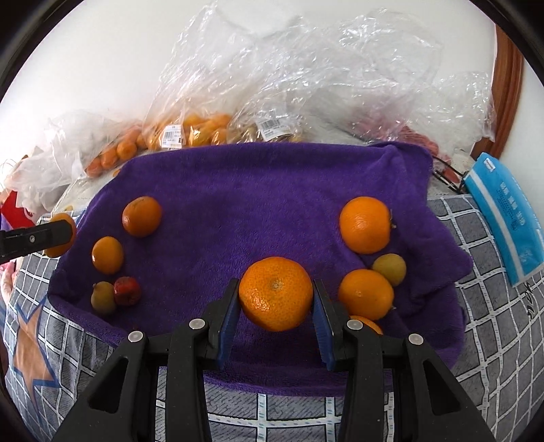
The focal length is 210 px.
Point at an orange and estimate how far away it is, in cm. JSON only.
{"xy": [274, 290], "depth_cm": 9.7}
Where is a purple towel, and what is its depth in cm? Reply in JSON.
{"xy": [237, 206], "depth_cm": 19.3}
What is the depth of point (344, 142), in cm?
23.0
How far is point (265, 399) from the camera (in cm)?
9.8
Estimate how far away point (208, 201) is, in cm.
20.0
